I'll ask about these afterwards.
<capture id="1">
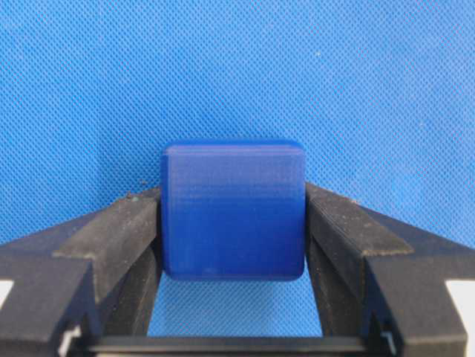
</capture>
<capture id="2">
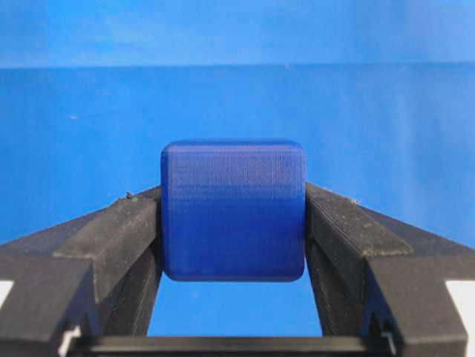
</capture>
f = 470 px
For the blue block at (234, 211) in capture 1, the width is 4.2 centimeters.
